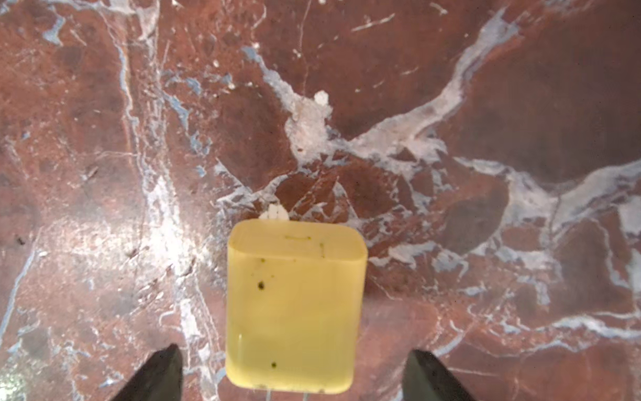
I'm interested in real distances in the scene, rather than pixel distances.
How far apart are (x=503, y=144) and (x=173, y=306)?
0.430 feet

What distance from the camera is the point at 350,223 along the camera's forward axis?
13.0cm

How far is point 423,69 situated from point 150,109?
0.303 ft

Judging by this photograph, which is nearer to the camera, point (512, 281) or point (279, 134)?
point (279, 134)

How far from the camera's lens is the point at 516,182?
0.131m

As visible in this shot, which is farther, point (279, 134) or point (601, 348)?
point (601, 348)

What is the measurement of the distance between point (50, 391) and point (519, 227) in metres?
0.191

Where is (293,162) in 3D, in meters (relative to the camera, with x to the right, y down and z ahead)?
(-0.010, -0.013, 0.122)

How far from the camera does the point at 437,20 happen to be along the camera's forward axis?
0.113m

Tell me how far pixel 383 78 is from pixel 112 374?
0.147 m

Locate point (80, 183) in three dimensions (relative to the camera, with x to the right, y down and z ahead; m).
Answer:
(-0.085, -0.006, 0.118)

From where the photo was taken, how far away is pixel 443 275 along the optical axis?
0.455ft

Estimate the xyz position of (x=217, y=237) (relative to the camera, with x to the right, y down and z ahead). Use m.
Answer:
(-0.038, 0.012, 0.128)

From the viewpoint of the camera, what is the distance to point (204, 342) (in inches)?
5.48

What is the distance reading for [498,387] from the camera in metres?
0.154

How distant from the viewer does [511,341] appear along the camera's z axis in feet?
0.488

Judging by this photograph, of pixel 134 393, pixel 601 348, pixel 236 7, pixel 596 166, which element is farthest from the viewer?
pixel 601 348

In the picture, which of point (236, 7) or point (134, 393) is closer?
point (134, 393)

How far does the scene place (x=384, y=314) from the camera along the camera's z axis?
0.141 metres

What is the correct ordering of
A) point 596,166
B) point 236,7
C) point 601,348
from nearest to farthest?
point 236,7 < point 596,166 < point 601,348

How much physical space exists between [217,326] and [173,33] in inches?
3.95

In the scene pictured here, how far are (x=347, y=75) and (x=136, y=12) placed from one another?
0.071 metres

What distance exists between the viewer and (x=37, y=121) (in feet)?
0.364
